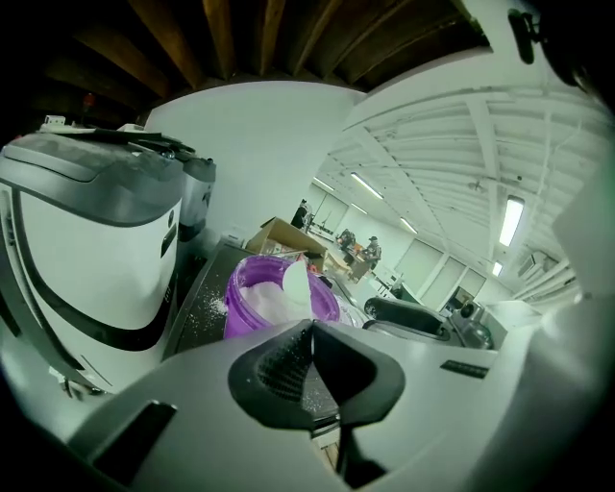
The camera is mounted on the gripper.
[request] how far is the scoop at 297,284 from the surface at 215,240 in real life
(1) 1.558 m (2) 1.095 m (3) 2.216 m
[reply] 1
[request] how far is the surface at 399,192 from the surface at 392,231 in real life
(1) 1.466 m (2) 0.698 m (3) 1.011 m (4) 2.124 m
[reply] 4
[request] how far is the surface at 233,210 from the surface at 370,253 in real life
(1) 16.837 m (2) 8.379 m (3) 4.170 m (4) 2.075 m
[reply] 3
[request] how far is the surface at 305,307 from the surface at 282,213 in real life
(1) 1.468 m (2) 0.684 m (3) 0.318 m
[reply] 1
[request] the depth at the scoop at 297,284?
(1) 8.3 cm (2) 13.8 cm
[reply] 2
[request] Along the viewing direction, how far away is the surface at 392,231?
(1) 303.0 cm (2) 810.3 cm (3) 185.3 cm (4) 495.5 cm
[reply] 4
